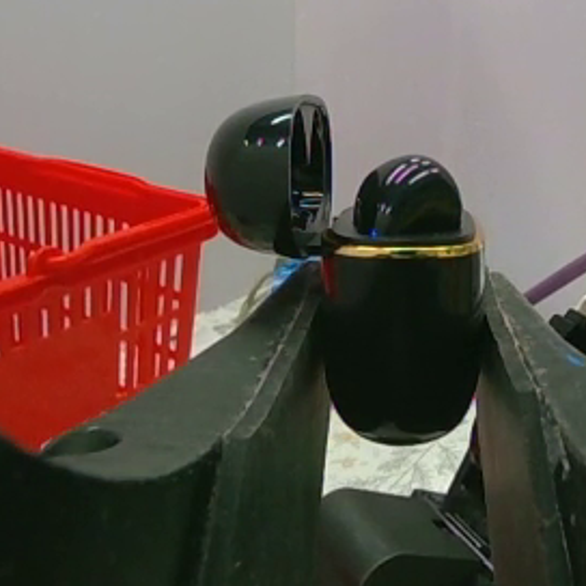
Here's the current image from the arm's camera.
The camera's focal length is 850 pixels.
**Question:** Quick one: is the lid under 3 cm wide?
**Answer:** Yes

**Question:** How far would I have to move to get from the lid at pixel (274, 173) to the case at pixel (403, 307) in a straight line (cm)?
**Answer:** 2.8

**Question:** How much distance separates the camera from the lid (cm)?
**Answer:** 10.9

**Question:** How much distance separates the camera from the case (cm)?
**Answer:** 12.1

